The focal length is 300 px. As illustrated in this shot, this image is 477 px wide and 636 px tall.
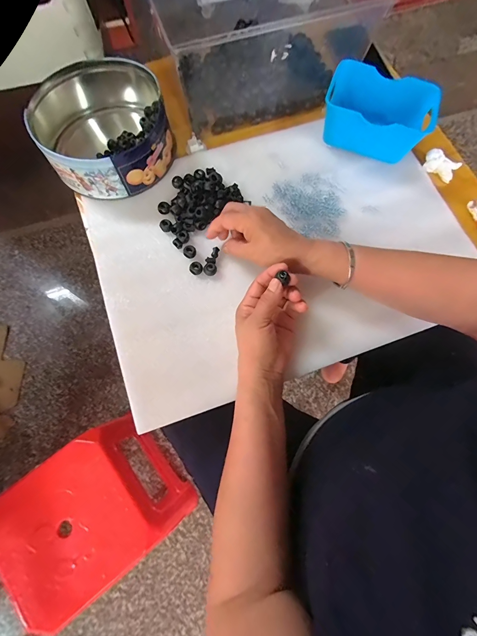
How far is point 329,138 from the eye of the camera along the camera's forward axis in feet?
1.506

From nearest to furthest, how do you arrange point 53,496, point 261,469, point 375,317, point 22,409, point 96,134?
point 261,469 → point 375,317 → point 96,134 → point 53,496 → point 22,409

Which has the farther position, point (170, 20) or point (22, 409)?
point (170, 20)

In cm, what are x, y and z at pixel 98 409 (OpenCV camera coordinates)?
(-40.3, 26.3, 85.2)

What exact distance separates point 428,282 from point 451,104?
1.579 m

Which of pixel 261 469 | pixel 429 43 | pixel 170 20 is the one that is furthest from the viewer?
pixel 170 20

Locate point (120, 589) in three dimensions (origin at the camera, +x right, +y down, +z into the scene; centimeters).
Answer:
(-29.3, 67.6, 73.9)

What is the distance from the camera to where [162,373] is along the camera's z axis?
1.178ft

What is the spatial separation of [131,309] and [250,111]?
1.254 ft

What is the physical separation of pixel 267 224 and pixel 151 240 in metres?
0.175

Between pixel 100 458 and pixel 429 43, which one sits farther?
pixel 429 43

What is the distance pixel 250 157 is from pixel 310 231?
6.26 inches

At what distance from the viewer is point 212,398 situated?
0.365 m

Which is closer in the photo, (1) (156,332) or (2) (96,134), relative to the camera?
(1) (156,332)

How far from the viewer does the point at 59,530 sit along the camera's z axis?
21.04 inches

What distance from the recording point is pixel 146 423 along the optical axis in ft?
1.104

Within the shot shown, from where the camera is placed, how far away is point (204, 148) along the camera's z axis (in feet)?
1.561

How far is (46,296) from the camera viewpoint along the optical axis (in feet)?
3.172

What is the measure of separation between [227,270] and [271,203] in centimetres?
12.9

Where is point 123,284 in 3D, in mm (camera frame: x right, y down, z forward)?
(-154, -45, 398)

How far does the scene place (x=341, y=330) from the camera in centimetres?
39.6

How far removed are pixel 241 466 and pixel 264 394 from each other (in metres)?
0.079

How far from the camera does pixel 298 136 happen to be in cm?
48.2
